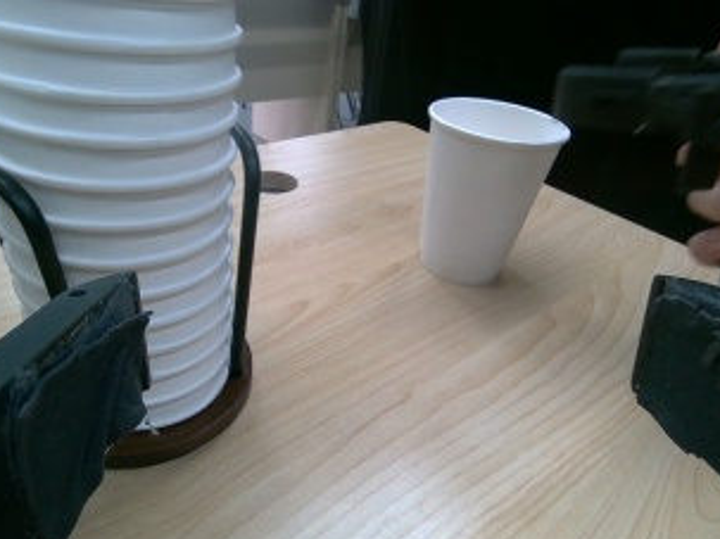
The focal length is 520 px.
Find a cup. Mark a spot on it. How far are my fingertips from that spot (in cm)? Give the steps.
Where the fingertips would meet: at (380, 319), depth ≈ 11.4 cm
Cup: at (495, 141), depth ≈ 29.5 cm
Forward = object depth - fingertip depth = 29.5 - 11.4 = 18.1 cm
Right of the fingertips ≈ 8.1 cm
Down from the fingertips ≈ -9.0 cm
Total distance = √(forward² + right² + down²) = √(18.1² + 8.1² + (-9.0)²) = 21.8 cm
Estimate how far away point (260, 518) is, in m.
0.21
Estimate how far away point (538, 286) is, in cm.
37.3
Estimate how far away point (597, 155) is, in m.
1.19
